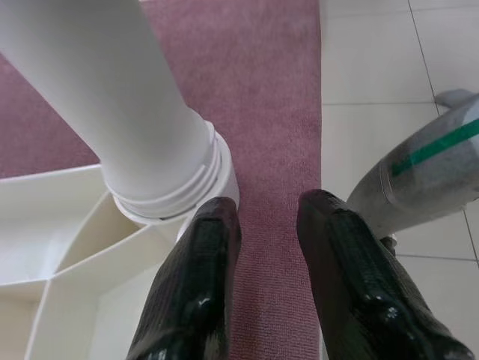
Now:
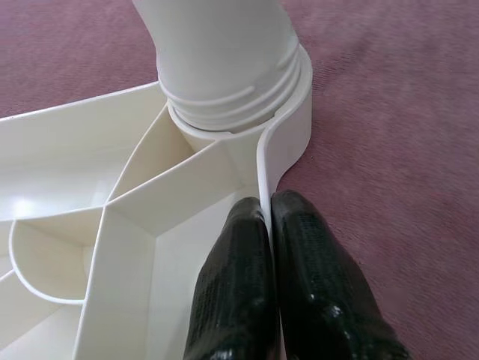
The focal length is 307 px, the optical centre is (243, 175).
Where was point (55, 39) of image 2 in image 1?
out of view
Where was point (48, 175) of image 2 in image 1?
out of view
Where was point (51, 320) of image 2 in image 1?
out of view
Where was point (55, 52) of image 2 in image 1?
out of view
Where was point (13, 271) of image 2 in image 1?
out of view
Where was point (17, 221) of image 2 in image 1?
out of view
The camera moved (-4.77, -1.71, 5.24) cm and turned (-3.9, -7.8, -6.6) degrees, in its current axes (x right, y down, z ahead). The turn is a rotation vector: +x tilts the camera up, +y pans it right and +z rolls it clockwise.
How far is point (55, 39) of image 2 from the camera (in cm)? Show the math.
In image 1: out of view, so can't triangulate
Estimated depth ≈ 31.6 cm
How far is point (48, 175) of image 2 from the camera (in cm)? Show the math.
In image 1: out of view, so can't triangulate
Estimated depth ≈ 20.7 cm
